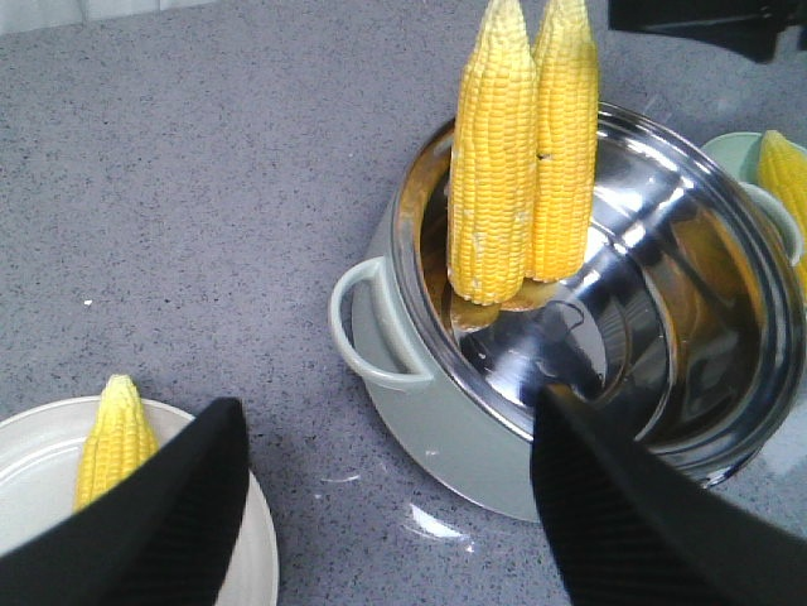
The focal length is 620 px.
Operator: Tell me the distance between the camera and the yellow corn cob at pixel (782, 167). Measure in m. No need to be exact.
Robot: 0.56 metres.
